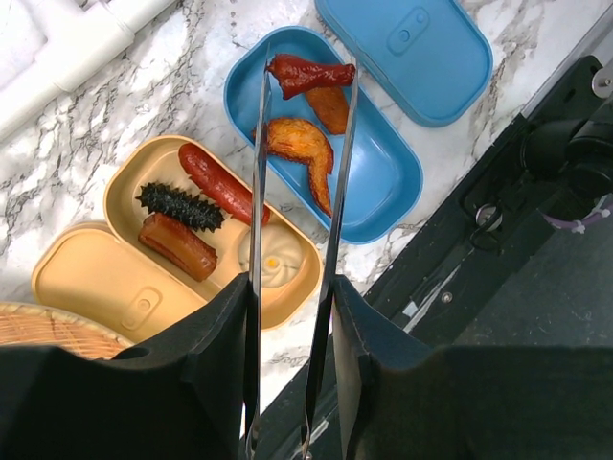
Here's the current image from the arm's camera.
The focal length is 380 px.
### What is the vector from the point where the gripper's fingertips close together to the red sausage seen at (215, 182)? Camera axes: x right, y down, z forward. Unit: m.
(-0.072, -0.062, 0.166)

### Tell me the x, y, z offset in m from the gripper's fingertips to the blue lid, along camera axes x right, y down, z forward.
(0.112, -0.191, 0.196)

